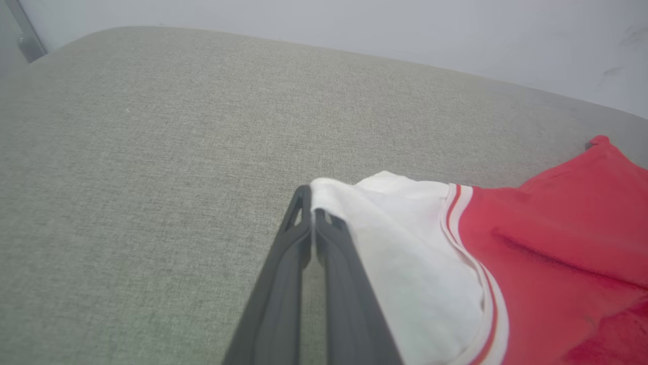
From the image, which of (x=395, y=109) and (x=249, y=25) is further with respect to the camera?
(x=249, y=25)

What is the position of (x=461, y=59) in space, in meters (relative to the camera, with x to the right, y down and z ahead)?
(0.332, -0.280, 0.591)

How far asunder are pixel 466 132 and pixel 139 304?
0.31 metres

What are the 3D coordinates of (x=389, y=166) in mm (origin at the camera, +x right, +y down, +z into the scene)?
(56, -8, 216)

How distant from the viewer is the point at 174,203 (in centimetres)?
16.5

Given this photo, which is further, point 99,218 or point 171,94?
point 171,94

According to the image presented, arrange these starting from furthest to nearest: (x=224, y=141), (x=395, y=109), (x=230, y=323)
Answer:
1. (x=395, y=109)
2. (x=224, y=141)
3. (x=230, y=323)

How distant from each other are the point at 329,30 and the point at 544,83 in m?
0.57

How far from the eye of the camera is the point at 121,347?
4.65 inches

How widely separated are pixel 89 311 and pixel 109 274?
0.065ft

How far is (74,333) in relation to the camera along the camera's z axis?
0.12 metres

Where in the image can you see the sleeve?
(404,253)

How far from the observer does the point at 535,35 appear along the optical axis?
0.55 metres

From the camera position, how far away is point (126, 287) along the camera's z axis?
0.435 ft

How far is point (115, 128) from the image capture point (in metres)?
0.20

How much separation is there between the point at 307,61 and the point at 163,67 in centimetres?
17.5

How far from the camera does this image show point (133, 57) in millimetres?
290

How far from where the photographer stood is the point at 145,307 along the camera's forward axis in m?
0.13
